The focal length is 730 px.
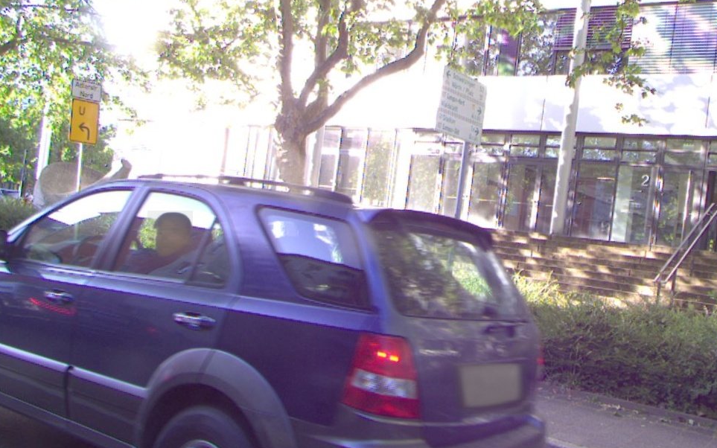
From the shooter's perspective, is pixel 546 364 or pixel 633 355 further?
pixel 633 355

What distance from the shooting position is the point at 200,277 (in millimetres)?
4219

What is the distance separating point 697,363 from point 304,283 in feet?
19.7

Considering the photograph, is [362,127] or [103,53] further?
[362,127]

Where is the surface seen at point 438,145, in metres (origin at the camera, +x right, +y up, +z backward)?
(2.93, 2.75, -26.62)

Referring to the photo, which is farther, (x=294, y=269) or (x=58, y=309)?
(x=58, y=309)

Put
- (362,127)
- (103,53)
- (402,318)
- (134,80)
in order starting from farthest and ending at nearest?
(362,127) > (134,80) > (103,53) > (402,318)

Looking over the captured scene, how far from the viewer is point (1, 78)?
19754 mm

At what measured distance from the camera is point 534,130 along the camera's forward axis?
22761 millimetres

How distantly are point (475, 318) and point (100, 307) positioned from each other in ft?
6.15

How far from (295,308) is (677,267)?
1205 centimetres

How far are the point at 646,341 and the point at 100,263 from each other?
6.25m

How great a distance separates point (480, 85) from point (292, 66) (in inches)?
156

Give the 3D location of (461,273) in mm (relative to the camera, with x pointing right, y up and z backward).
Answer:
(467, -217, -3282)

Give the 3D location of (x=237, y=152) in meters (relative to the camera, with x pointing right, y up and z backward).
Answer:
(-5.05, 2.94, -32.32)

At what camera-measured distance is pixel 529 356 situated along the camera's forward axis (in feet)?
11.1

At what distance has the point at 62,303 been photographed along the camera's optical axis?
13.0ft

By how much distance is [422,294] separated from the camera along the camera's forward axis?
2.97 m

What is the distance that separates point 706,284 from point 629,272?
164cm

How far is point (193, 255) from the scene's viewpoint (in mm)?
3890

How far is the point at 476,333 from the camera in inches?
121

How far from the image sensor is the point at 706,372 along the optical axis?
7401mm

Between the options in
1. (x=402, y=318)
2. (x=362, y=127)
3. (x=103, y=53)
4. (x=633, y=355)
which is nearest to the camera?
(x=402, y=318)
